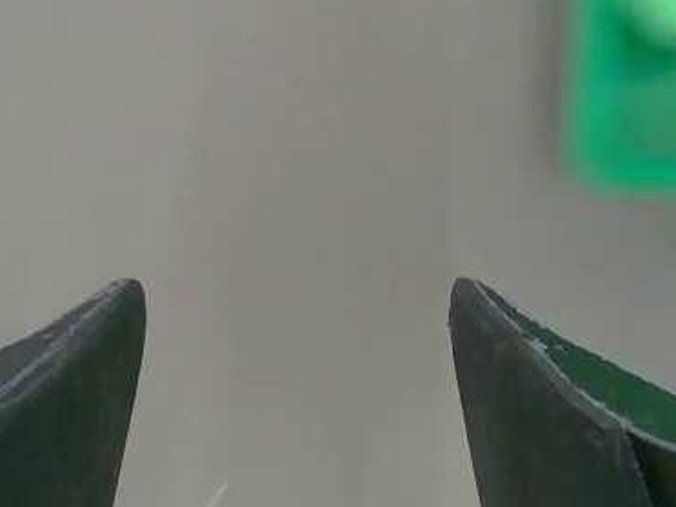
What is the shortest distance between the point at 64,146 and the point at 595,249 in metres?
0.304

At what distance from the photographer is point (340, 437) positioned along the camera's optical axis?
1.175 feet

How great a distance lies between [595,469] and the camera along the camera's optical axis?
0.079 metres

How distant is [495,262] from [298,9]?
178 mm

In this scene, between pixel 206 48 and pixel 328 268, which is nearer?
pixel 328 268

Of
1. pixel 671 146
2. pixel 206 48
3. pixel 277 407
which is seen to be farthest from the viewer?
pixel 206 48

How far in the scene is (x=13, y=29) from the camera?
440 millimetres

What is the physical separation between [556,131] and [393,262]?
10.3 cm

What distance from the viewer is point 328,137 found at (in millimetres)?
380

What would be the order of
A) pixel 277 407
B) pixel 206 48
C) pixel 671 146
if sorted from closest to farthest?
pixel 671 146 < pixel 277 407 < pixel 206 48

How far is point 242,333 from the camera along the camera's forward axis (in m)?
0.378

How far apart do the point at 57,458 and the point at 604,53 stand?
0.881 feet

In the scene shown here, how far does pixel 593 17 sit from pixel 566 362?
236 mm

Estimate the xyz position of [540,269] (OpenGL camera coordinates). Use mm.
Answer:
(97, -7, -345)

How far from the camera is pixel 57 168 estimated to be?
1.375 ft

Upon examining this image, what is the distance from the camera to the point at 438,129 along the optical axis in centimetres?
36.5

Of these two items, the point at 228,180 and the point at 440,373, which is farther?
the point at 228,180

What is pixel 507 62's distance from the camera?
36.1 centimetres

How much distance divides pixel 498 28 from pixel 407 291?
14.4 cm

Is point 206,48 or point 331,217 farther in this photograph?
point 206,48

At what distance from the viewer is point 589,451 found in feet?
0.261

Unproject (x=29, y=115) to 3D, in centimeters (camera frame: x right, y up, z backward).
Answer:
(-19.1, 8.6, -42.9)

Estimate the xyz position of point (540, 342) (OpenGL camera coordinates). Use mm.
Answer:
(30, -13, -109)
